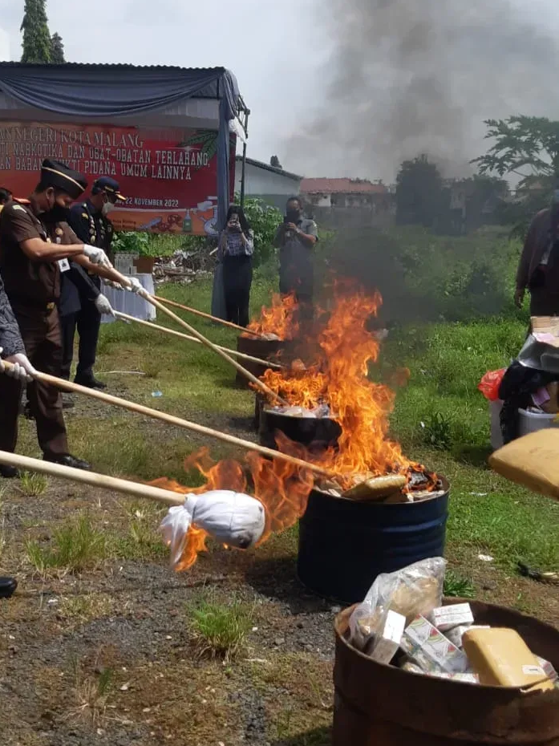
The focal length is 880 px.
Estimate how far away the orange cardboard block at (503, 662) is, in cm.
286.3
